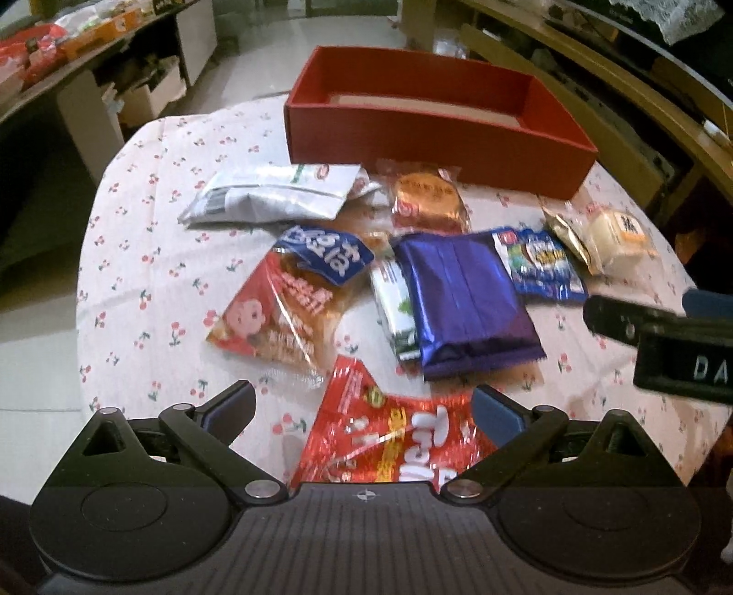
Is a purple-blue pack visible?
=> yes
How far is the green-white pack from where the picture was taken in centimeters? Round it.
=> Close to 20 cm.
